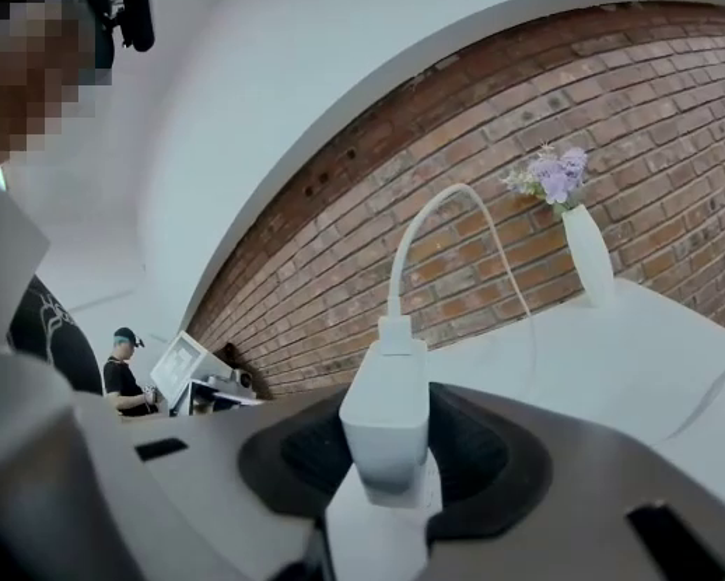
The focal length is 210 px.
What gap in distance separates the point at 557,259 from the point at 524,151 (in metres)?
0.27

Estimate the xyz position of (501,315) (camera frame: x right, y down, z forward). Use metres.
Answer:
(0.360, 0.070, 0.480)

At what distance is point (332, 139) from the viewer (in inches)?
23.19

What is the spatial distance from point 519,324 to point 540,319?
0.05 metres

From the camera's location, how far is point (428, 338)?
603 millimetres

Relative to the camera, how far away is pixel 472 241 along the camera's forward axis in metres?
0.47

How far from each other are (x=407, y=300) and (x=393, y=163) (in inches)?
15.41

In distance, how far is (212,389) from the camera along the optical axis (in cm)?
17.7

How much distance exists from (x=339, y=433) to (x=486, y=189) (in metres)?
0.55

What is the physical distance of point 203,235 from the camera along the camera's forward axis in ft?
2.85

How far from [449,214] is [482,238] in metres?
0.10

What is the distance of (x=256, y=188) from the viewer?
2.004 ft

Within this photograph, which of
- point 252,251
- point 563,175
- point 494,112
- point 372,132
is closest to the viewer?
point 563,175

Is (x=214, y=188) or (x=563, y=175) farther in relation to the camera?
(x=214, y=188)

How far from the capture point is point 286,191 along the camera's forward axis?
0.74m

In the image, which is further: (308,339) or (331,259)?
(308,339)

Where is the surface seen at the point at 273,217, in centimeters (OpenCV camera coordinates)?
(-35.9, -28.5, 80.4)

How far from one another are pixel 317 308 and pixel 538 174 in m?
0.78

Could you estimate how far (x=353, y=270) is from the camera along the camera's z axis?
67.6 centimetres

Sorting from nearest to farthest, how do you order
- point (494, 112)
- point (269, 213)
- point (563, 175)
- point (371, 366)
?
1. point (371, 366)
2. point (563, 175)
3. point (494, 112)
4. point (269, 213)

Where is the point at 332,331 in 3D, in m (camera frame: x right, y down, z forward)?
(-0.114, 0.152, 0.797)

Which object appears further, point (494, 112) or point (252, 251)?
point (252, 251)

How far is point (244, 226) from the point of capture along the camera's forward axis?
2.611 ft
